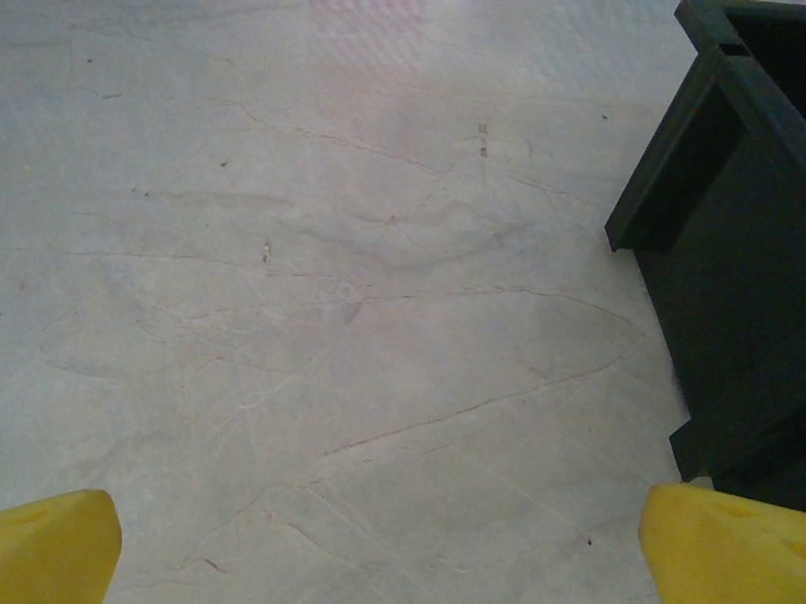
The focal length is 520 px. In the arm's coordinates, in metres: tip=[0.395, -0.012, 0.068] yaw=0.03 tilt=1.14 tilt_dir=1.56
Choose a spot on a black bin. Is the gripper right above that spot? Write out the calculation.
Black bin: at (709, 213)
Going straight down, the gripper lands at: (364, 585)
Offset right in the image ≈ 0.100 m
Offset up in the image ≈ 0.089 m
Image right, in the arm's axes = (cos(yaw), sin(yaw)) = (cos(0.03), sin(0.03)) = (1.000, 0.030)
Image up, in the arm's axes = (-sin(yaw), cos(yaw)) = (-0.030, 1.000)
Move = offset right × image right + offset up × image up = 0.100 × (1.000, 0.030) + 0.089 × (-0.030, 1.000) = (0.097, 0.092) m
Target = tip + move = (0.395, -0.012) + (0.097, 0.092) = (0.492, 0.080) m
Length of the move = √(0.097² + 0.092²) = 0.134 m
Lined up (within 0.02 m)? 0.134 ≥ 0.02, so no
